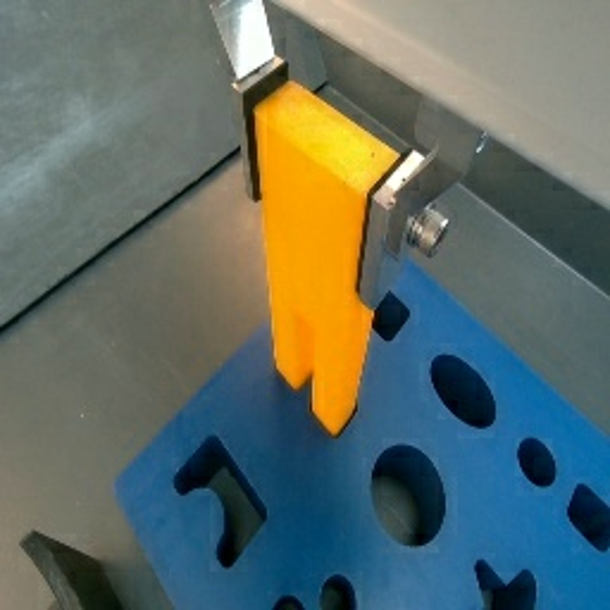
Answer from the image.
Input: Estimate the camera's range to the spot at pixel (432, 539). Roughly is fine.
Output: 204 mm
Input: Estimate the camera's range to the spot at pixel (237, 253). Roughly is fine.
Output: 346 mm
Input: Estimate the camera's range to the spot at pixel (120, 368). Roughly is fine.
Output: 293 mm
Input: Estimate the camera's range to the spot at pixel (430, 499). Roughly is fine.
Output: 229 mm
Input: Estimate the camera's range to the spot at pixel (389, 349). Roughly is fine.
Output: 253 mm
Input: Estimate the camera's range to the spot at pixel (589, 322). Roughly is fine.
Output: 326 mm
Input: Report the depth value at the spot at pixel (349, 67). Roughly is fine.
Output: 432 mm
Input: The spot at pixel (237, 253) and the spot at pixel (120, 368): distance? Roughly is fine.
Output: 124 mm
